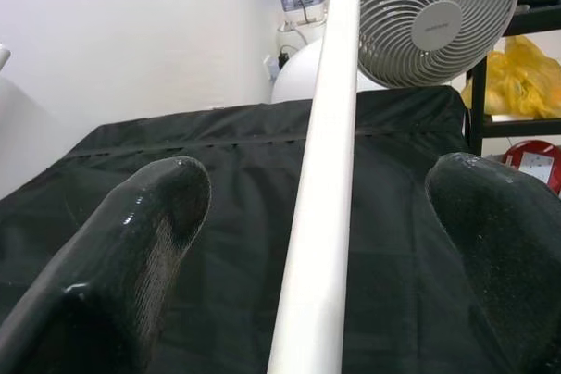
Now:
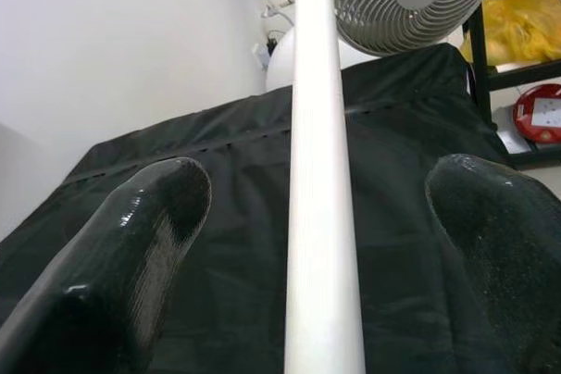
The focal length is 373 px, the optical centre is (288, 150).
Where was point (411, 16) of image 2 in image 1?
[422, 55]
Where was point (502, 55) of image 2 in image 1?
[499, 105]
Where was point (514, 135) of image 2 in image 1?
hidden
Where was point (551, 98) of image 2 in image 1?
[538, 154]
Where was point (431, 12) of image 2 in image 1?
[441, 55]
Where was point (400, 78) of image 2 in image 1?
[403, 110]
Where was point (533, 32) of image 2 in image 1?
[530, 90]
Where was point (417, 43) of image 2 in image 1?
[423, 82]
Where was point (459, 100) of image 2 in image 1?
[454, 139]
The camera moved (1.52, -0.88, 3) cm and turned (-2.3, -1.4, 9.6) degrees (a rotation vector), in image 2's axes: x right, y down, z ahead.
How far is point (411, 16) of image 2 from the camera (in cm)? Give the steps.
Same point in image 1: (422, 55)
Lens distortion: small
Without the rotation = (422, 55) rotated by (2.3, 1.4, -9.6) degrees = (415, 16)
Disparity in x = 415 - 411 = 4 px, too small to triangulate
Depth ≈ 51.8 cm
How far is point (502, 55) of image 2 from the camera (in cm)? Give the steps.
Same point in image 1: (499, 105)
Lens distortion: small
Without the rotation = (499, 105) rotated by (2.3, 1.4, -9.6) degrees = (501, 53)
Disparity in y = 53 - 55 = -2 px, too small to triangulate
Depth ≈ 91.9 cm
